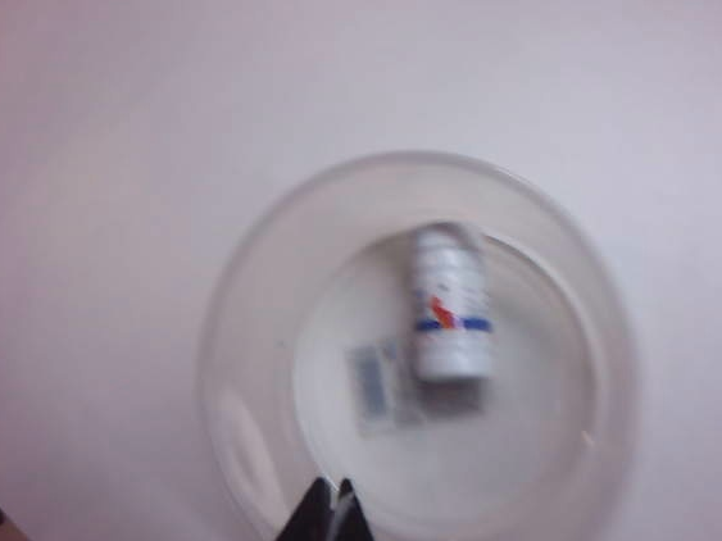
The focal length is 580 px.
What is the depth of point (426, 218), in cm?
28.7
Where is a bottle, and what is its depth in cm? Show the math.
Position in the image: (454, 327)
Endpoints: (450, 223), (453, 379)
Span in the image = √((453 − 450)² + (379 − 223)²) = 156 px
Actual span ≈ 6.4 cm
Distance = focal length × actual span / span in the image = 580 × 6.4 / 156 = 23.8 cm
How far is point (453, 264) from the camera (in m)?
0.24
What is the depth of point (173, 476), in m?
0.29
